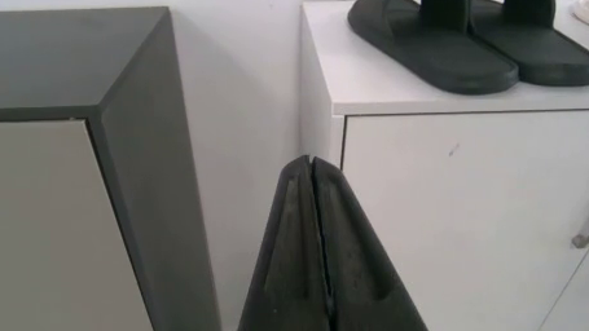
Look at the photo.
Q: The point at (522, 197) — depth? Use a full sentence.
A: The distance between the lens and the point at (522, 197) is 26.9cm.
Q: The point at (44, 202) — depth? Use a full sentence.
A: The distance between the lens and the point at (44, 202) is 25.6cm.
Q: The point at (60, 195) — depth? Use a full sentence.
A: The distance between the lens and the point at (60, 195) is 25.4cm.
